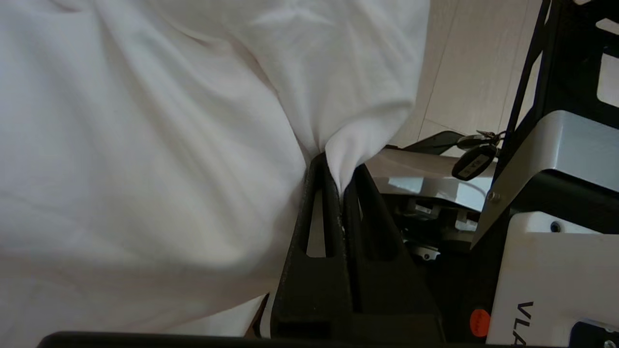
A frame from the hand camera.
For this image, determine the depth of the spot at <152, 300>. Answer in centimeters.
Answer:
14.7
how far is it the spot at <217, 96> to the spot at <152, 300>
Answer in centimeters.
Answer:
10.0
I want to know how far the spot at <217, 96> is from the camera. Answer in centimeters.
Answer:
13.0
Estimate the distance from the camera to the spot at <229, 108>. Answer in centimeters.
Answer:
13.1
